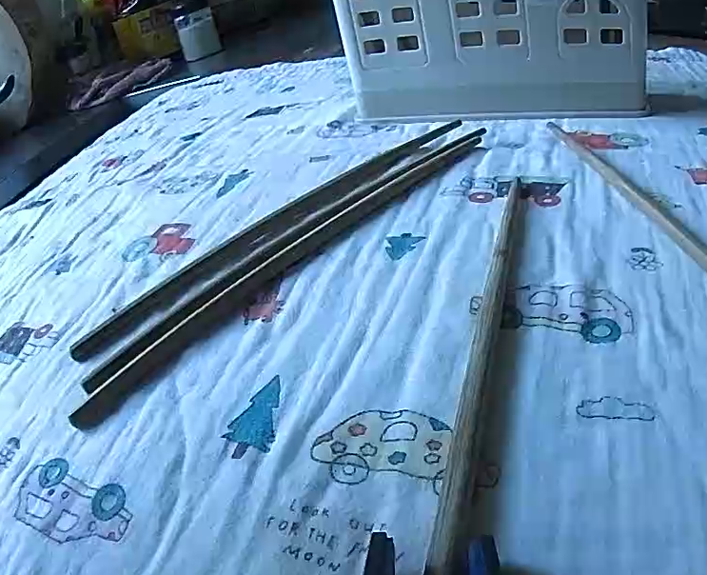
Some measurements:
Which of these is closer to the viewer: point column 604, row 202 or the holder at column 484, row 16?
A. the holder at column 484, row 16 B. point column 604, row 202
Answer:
B
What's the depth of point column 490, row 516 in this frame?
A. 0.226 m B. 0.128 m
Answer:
B
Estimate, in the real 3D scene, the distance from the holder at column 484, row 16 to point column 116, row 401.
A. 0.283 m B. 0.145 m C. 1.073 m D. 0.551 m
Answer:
A
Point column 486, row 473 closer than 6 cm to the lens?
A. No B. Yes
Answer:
A
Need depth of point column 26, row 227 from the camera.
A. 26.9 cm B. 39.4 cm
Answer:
B
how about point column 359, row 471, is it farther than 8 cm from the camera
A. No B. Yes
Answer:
B
